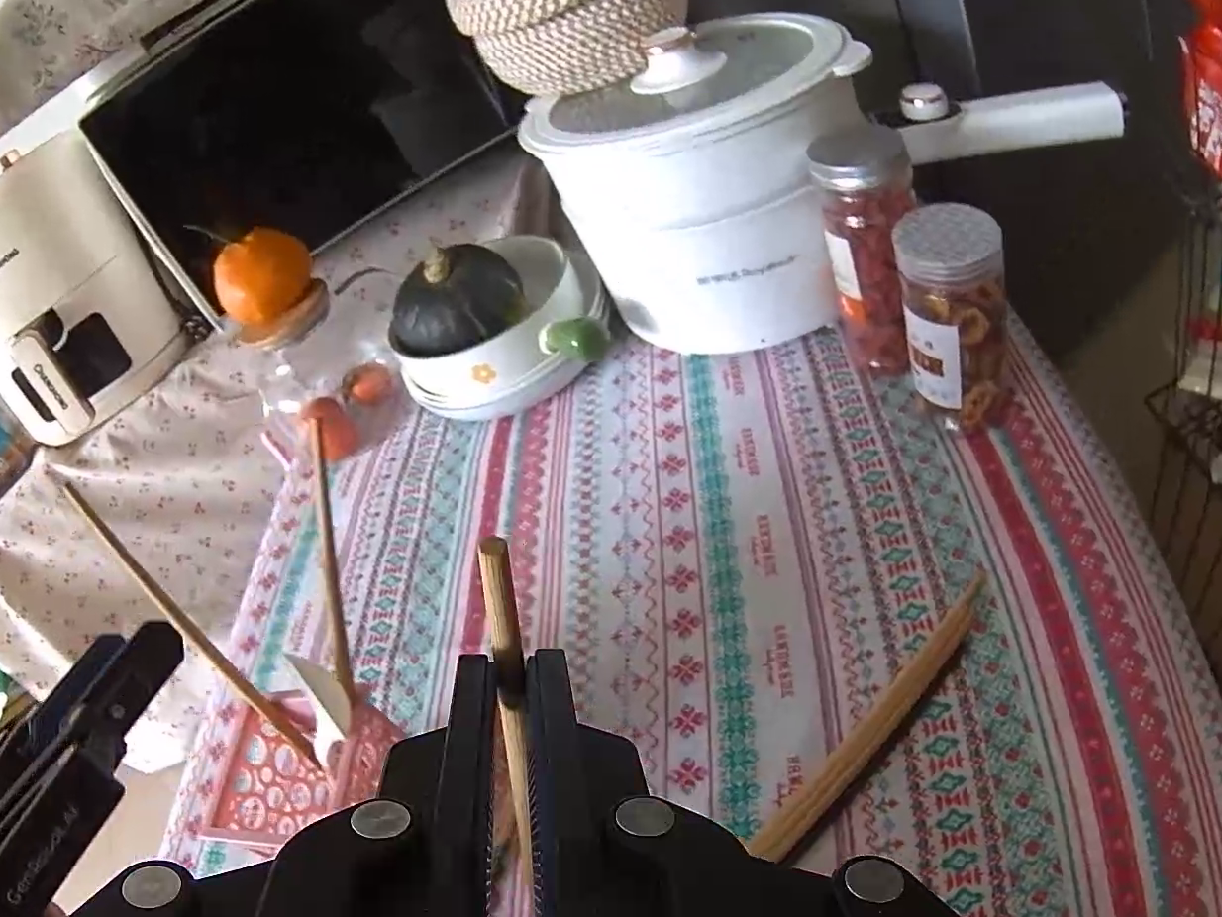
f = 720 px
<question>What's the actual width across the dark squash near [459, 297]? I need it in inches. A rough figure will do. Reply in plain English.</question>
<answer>Width-wise, the dark squash near [459, 297] comes in at 4 in.</answer>
